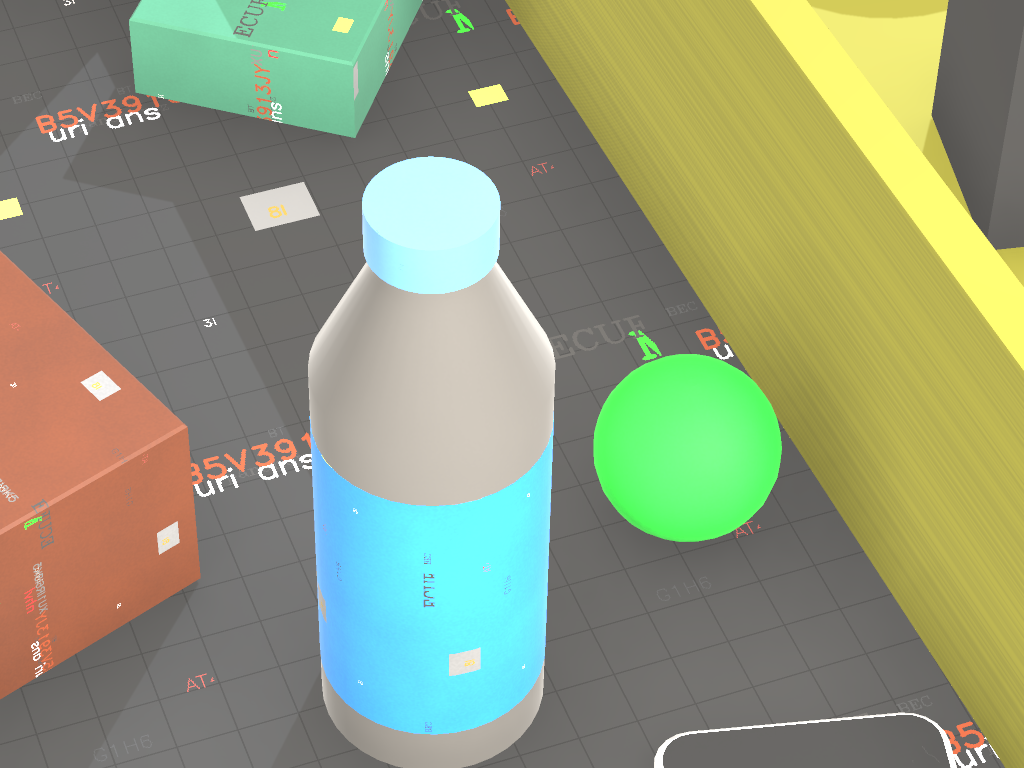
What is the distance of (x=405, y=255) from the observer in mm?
667

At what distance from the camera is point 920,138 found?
3.078 ft

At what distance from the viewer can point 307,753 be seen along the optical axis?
778 millimetres

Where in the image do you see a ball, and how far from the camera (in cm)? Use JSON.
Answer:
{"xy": [687, 448], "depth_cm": 79.4}

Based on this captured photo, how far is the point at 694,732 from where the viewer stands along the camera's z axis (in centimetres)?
77.4

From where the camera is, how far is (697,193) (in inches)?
34.31

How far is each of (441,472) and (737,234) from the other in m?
0.18

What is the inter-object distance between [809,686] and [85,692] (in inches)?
7.26

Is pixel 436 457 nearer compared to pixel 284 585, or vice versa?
pixel 436 457

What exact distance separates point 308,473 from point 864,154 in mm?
184

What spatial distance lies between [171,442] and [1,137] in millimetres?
198

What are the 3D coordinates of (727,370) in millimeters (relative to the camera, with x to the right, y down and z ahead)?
(56, -4, 808)

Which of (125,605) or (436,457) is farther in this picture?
(125,605)

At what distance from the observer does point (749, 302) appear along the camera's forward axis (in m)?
0.86

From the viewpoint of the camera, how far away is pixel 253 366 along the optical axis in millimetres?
871

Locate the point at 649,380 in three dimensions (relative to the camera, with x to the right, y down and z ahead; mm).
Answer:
(36, -1, 805)

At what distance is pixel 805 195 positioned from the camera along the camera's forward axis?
799 mm

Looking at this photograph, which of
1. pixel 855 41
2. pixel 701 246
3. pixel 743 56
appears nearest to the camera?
pixel 743 56
